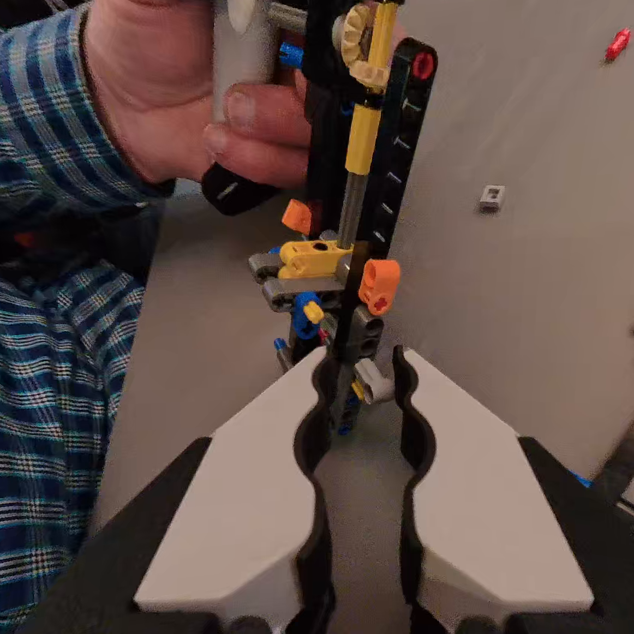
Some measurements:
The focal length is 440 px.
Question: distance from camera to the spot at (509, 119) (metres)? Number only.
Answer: 0.206

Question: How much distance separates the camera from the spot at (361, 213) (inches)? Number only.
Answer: 4.8

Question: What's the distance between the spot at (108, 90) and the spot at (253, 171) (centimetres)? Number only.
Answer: 8.4

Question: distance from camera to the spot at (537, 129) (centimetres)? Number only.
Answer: 19.6

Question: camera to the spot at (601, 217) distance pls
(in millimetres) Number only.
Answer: 161

